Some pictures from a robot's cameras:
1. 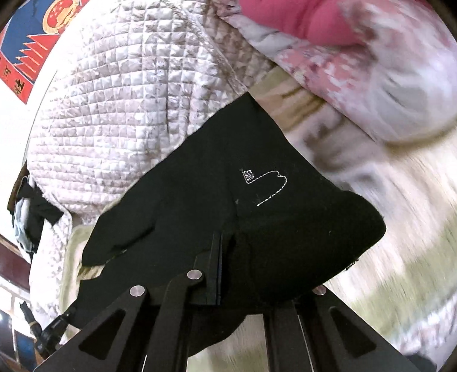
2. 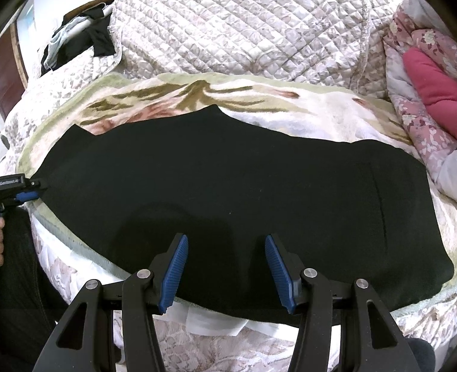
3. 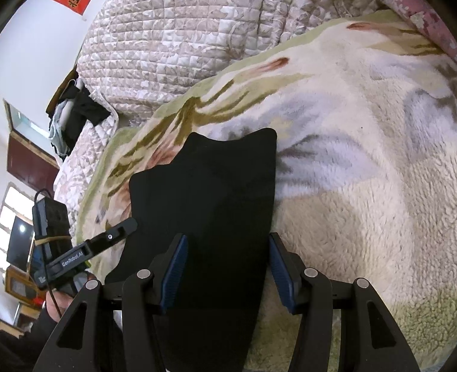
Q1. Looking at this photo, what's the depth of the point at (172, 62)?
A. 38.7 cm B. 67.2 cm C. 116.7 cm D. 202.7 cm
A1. A

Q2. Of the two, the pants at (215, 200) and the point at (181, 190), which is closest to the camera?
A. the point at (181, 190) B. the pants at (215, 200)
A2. B

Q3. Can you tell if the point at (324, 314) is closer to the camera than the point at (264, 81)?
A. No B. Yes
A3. B

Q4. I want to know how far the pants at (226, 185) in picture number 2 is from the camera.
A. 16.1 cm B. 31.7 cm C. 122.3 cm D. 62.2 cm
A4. A

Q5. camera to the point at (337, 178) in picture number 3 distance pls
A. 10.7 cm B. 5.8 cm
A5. A

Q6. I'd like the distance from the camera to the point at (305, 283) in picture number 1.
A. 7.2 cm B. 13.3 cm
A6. A

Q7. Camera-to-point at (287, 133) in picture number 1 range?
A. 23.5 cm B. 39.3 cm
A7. A

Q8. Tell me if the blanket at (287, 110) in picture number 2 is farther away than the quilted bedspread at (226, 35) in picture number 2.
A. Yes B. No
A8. B

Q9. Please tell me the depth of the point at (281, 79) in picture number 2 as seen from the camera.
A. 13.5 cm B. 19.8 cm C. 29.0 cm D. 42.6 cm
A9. D

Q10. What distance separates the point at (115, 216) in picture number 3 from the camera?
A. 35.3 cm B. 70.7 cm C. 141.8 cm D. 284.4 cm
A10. A

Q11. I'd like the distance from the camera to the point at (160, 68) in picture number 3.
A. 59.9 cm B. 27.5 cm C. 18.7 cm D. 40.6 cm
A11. D

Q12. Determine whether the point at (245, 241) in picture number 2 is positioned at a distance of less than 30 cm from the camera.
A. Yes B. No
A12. A

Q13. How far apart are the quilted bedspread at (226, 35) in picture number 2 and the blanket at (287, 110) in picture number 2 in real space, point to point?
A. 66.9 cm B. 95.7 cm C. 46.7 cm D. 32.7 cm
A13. D

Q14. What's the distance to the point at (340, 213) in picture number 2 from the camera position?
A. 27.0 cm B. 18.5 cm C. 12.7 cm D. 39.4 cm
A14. C

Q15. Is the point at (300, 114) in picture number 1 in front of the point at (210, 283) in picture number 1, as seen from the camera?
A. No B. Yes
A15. A

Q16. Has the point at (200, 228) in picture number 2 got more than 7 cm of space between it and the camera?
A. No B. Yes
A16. B

